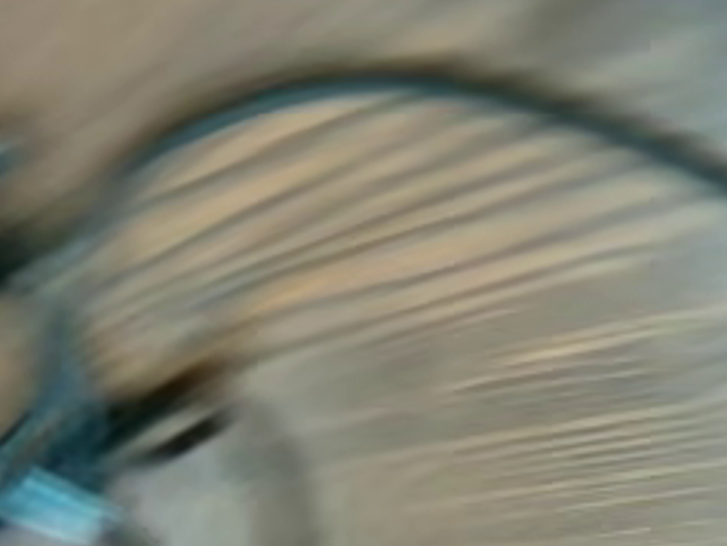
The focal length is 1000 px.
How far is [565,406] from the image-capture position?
207 millimetres

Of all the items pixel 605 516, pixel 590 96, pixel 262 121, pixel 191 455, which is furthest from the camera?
pixel 191 455

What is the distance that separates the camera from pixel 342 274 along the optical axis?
0.654 ft

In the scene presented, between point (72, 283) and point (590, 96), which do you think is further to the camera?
point (72, 283)

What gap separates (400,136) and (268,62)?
2.5 cm

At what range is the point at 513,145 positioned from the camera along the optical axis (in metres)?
0.159

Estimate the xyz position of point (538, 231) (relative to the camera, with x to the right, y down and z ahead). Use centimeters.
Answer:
(3.1, -0.7, 17.2)

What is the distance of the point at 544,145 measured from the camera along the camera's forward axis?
0.157 meters

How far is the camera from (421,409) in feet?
0.742

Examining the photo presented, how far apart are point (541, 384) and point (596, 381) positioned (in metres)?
0.012

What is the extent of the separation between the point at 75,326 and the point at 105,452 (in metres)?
0.062

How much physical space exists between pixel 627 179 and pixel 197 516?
0.201 m

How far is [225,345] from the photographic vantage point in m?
0.233

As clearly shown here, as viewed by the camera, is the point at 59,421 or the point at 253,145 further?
the point at 59,421

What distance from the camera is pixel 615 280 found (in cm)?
17.5

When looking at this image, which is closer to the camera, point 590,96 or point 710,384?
point 590,96

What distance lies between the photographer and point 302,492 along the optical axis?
276 millimetres

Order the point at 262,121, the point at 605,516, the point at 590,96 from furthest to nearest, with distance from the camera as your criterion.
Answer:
the point at 605,516, the point at 262,121, the point at 590,96

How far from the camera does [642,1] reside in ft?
0.436

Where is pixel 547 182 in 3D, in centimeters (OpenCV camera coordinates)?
(3.1, -1.5, 16.3)

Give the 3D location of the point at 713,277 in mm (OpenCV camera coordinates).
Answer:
(60, 1, 166)

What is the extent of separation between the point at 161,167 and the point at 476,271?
0.063 metres

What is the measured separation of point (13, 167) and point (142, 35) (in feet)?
0.182
